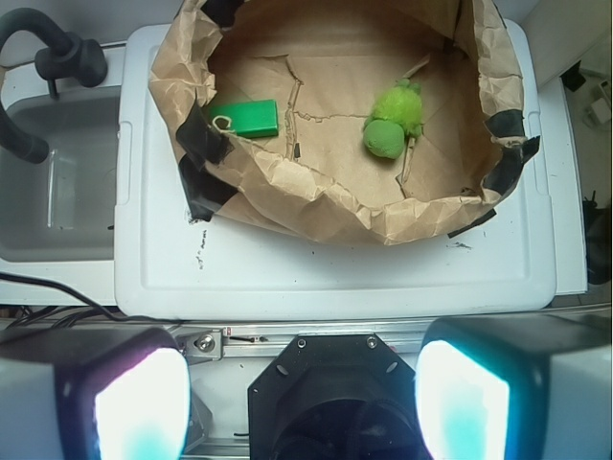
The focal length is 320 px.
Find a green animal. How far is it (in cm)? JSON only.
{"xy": [391, 123], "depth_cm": 26.6}
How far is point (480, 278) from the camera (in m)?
0.274
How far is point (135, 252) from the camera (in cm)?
28.8
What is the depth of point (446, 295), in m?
0.273
